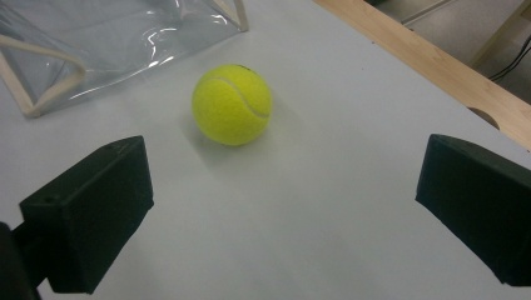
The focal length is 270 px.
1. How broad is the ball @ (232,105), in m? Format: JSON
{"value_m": 0.062}
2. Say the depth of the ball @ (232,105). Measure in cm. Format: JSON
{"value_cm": 20.3}
